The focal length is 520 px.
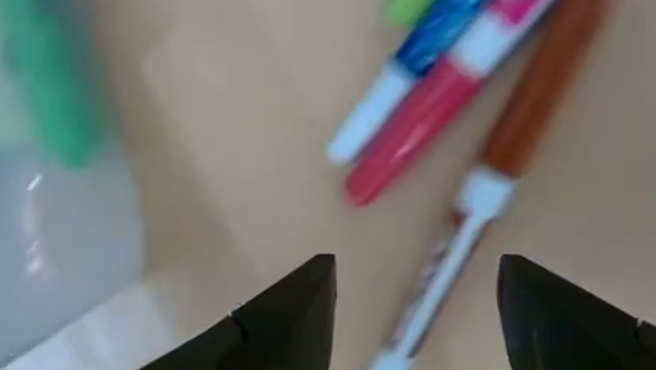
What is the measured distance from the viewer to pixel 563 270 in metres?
0.136

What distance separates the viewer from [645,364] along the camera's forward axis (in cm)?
5.8

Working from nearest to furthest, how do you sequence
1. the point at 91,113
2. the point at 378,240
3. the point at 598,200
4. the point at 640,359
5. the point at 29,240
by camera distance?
the point at 640,359, the point at 598,200, the point at 378,240, the point at 91,113, the point at 29,240

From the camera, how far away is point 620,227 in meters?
0.128

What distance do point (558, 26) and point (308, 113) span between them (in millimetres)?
73

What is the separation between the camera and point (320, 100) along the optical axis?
15.5 centimetres

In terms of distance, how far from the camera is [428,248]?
0.153 meters

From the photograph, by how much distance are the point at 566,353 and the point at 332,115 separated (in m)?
0.100

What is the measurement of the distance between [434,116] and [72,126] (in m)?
0.119

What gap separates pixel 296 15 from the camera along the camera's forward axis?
0.155 m

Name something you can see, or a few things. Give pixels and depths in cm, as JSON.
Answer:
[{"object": "red marker", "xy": [488, 57], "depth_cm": 12.5}, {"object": "blue marker", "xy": [456, 26], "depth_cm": 12.6}, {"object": "brown marker", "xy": [472, 224], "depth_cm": 13.6}]

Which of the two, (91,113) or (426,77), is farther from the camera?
(91,113)

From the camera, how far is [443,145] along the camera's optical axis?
0.144 meters

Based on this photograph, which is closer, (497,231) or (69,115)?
(497,231)

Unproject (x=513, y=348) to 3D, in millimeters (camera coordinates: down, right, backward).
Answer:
(31, 35, -93)

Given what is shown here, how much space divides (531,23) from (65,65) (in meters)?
0.143

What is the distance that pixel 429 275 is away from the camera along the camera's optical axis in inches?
5.83

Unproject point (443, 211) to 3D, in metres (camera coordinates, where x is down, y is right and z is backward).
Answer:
(0.008, 0.034, -0.148)
